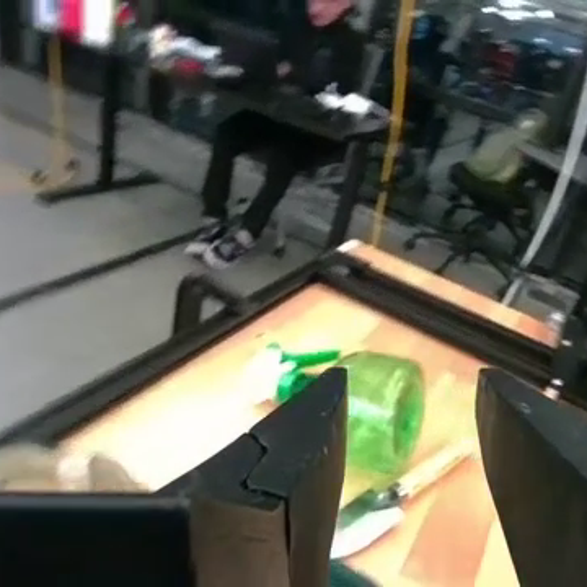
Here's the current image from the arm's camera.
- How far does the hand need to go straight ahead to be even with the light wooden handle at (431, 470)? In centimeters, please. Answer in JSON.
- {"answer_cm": 25.6}
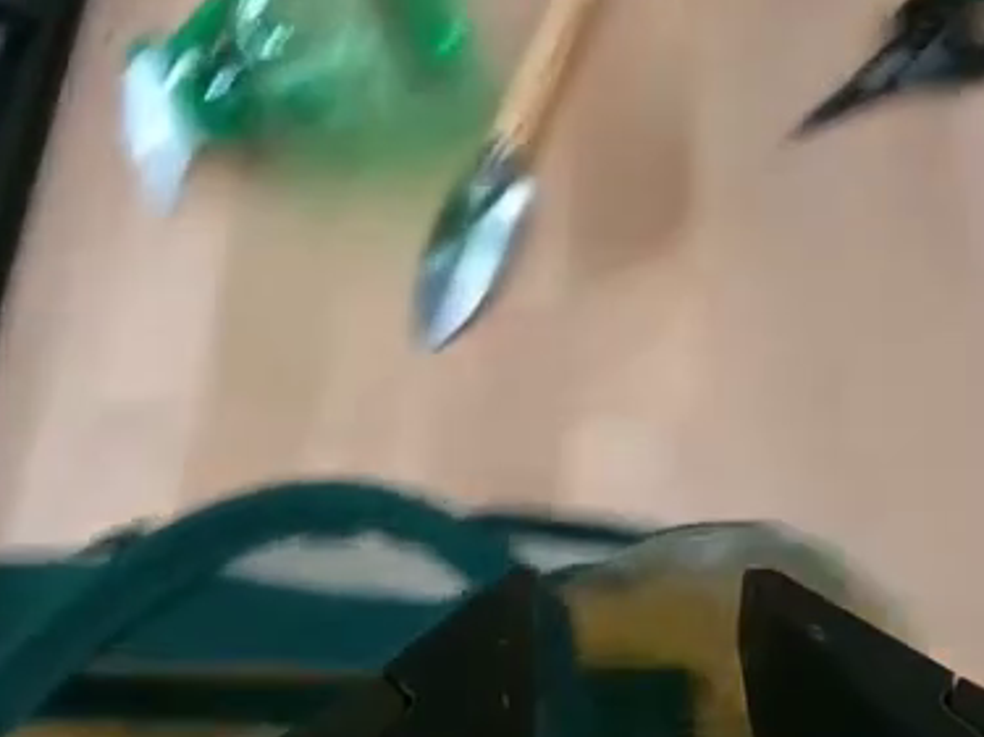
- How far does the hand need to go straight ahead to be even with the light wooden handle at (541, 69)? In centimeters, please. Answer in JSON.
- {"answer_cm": 27.8}
